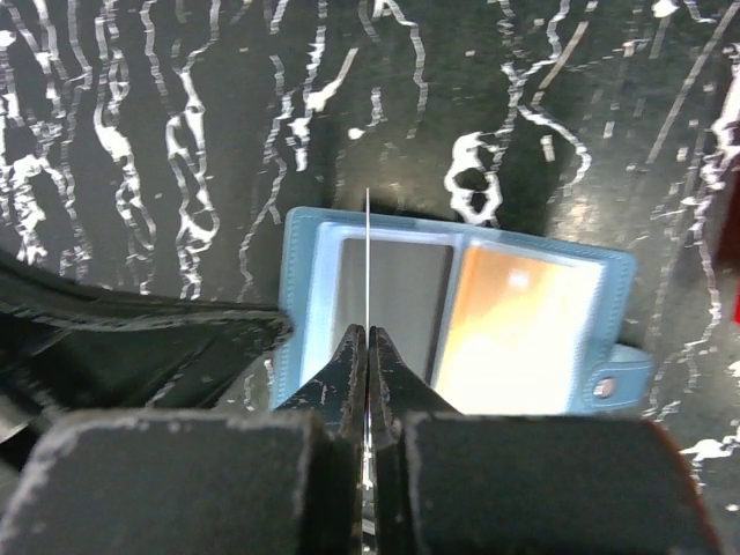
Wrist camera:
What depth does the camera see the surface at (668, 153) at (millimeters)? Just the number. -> 184
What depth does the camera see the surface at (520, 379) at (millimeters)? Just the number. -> 215
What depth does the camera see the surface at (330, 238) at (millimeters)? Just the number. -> 192
